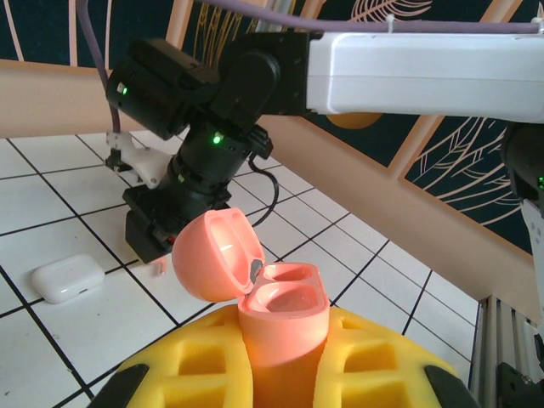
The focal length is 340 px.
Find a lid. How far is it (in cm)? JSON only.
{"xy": [218, 251], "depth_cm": 7.2}
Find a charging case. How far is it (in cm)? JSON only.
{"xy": [66, 278], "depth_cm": 32.7}
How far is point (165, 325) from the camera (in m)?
0.346
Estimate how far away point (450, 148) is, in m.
0.670
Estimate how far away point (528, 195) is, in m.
0.300
